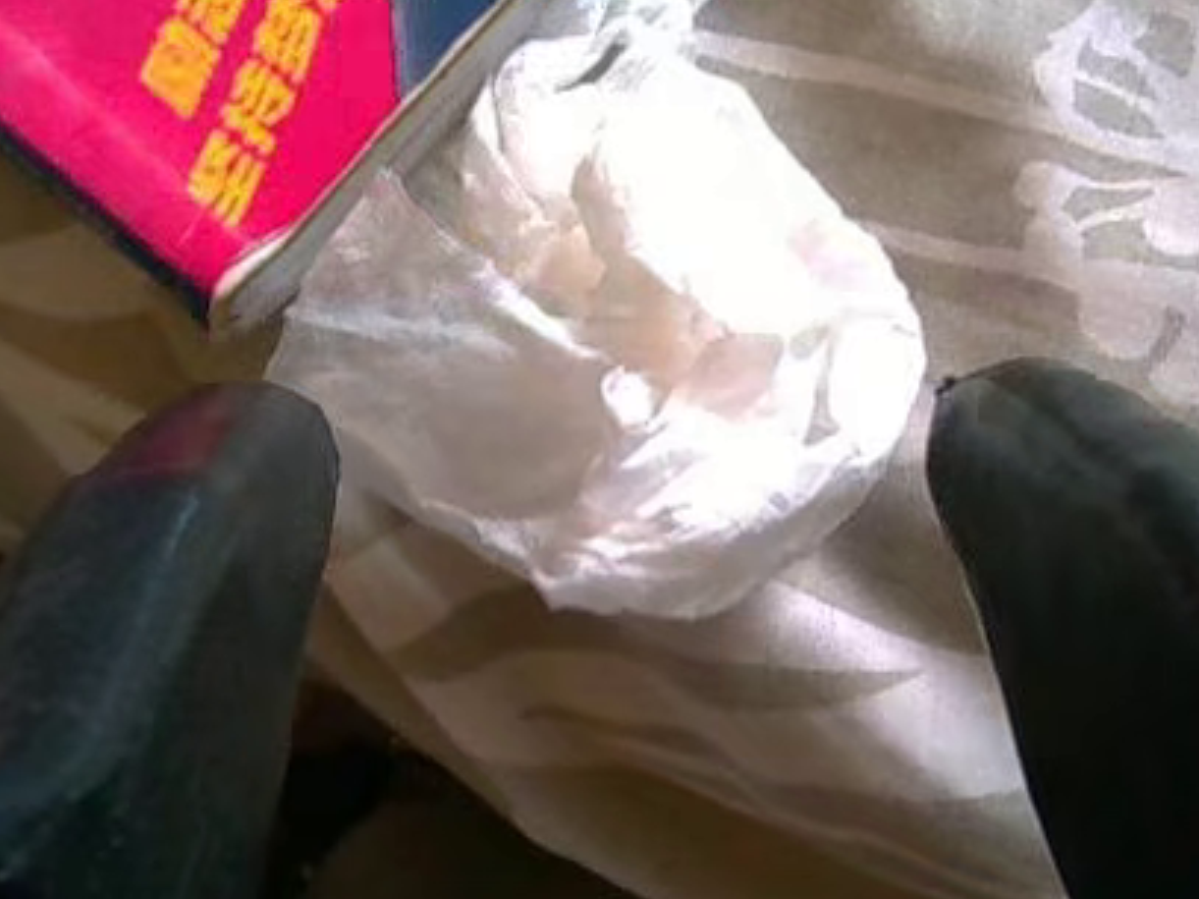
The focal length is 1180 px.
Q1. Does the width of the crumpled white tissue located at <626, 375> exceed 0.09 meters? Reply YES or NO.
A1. NO

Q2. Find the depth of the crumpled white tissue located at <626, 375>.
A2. The camera is 11.1 centimeters from the crumpled white tissue located at <626, 375>.

